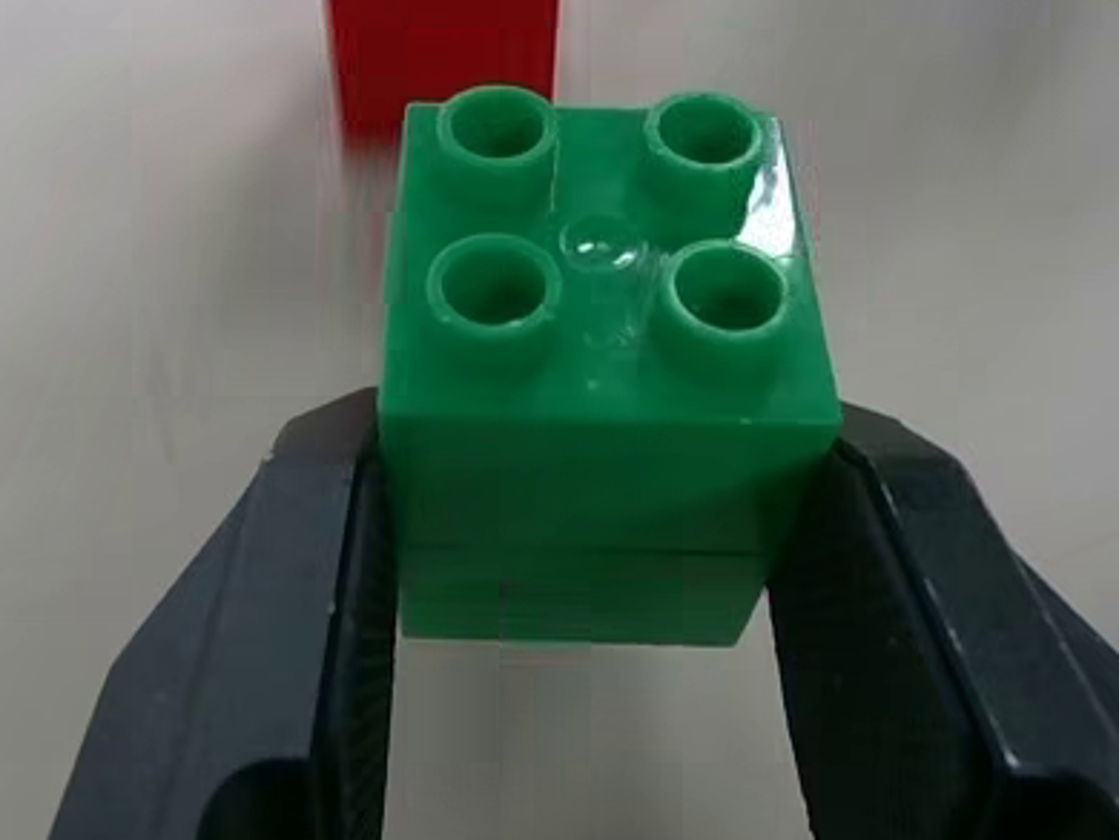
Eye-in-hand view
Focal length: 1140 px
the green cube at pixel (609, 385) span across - 32 millimetres
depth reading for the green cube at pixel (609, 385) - 81 millimetres
